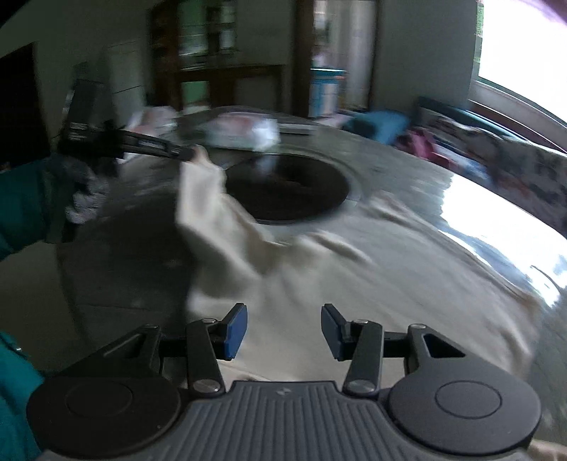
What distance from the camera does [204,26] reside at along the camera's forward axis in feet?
7.553

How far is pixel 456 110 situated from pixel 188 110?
3282 millimetres

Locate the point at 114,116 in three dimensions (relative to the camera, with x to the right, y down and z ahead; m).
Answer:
(-2.508, -1.904, 2.926)

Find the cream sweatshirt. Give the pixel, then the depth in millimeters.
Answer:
[372, 284], 244 millimeters

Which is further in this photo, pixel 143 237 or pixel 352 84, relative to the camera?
pixel 352 84

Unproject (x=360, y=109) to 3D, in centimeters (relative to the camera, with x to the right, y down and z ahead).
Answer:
(122.8, -222.1, 374.0)

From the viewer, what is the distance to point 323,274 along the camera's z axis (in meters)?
0.251

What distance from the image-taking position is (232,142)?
0.486 meters

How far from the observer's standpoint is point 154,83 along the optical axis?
131.09 inches

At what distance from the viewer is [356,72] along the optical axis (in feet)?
11.351

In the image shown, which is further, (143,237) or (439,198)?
(439,198)

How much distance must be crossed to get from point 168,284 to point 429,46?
2093 mm

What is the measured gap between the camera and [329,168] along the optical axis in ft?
1.495

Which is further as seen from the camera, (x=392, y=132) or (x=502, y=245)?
(x=392, y=132)

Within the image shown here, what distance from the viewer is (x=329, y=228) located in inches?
11.90

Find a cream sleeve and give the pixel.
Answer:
(209, 199)

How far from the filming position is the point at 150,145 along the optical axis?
0.247 meters

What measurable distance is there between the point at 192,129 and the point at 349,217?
53.2 centimetres

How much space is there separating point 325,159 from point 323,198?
0.493 ft
